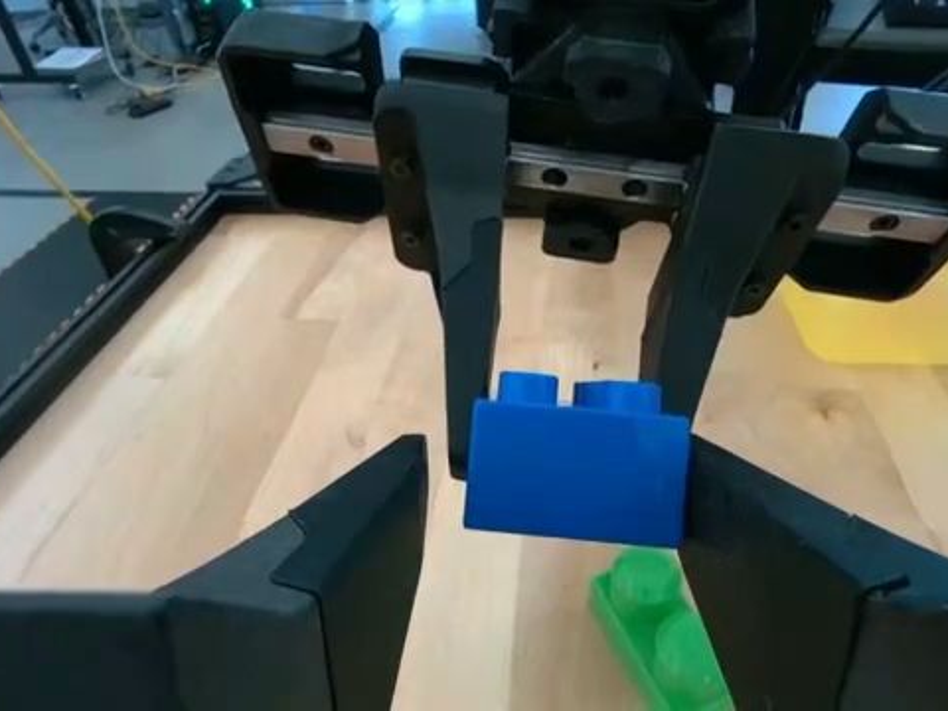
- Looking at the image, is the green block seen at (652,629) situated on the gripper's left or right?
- Right.
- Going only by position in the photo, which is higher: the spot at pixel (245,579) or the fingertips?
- The fingertips.
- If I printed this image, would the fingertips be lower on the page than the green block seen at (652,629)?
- No.
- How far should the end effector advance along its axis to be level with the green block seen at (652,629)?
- 9.7 centimeters.
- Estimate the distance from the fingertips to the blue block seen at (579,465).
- 1.3 centimeters.
